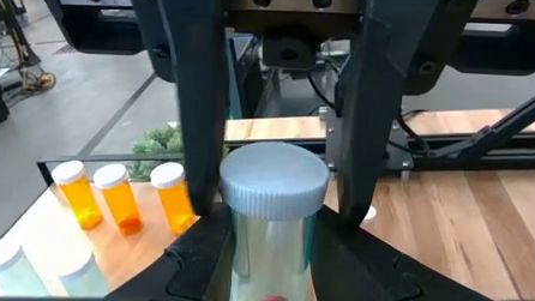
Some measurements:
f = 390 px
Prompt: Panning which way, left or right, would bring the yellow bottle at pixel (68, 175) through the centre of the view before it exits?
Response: left

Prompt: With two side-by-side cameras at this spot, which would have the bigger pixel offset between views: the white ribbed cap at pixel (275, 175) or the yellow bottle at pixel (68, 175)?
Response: the white ribbed cap

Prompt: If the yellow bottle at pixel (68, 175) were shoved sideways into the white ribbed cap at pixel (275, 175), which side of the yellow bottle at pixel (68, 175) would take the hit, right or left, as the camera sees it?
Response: right

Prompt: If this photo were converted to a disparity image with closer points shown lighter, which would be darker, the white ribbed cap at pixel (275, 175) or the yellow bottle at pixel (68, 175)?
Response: the yellow bottle

